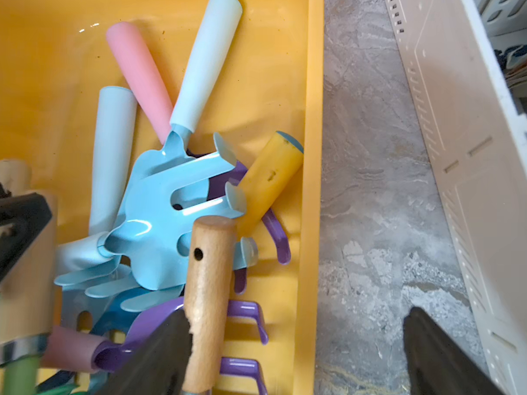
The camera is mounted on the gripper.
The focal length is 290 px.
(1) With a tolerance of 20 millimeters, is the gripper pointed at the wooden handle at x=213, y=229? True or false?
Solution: False.
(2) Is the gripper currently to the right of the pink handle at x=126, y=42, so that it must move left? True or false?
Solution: True.
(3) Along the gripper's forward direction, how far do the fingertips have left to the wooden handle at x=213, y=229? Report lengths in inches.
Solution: About 2.1 inches.
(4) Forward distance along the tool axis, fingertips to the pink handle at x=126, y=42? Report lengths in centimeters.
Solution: About 16.6 centimeters.
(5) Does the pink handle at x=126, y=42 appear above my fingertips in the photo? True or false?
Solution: True.
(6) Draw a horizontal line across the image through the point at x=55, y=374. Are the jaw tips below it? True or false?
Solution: False.
